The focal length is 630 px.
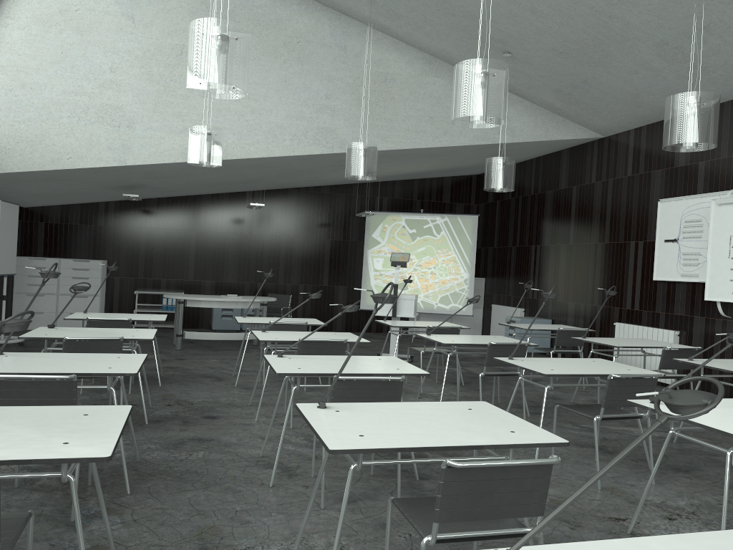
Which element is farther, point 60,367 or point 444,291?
point 444,291

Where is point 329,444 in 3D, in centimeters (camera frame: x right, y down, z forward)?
(-12, 57, 214)

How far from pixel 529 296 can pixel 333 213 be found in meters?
3.93

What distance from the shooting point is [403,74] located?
8.16 m

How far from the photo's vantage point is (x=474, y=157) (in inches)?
389

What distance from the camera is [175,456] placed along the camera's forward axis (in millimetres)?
4034

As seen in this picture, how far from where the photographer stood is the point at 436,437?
2.30m

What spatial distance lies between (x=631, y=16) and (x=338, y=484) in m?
5.13

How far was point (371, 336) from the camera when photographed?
11.6m

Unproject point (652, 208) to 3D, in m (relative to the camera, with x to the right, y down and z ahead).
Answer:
(3.57, -0.84, 7.92)

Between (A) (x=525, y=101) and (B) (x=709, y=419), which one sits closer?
(B) (x=709, y=419)

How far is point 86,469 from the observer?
3.71m

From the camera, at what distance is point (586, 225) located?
363 inches

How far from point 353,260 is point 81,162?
5.90 meters

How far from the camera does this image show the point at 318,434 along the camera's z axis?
7.42 feet

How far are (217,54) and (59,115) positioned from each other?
435 centimetres

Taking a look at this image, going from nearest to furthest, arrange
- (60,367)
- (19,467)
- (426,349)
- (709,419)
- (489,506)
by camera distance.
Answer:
(489,506), (709,419), (60,367), (19,467), (426,349)

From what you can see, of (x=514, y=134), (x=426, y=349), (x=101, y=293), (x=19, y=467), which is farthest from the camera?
(x=101, y=293)

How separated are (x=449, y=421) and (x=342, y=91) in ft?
20.2

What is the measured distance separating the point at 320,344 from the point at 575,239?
230 inches

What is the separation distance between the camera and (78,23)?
7.14 metres

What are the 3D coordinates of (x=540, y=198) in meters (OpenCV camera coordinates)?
(2.87, -1.26, 10.47)

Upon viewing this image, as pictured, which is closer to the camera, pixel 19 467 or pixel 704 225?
pixel 19 467
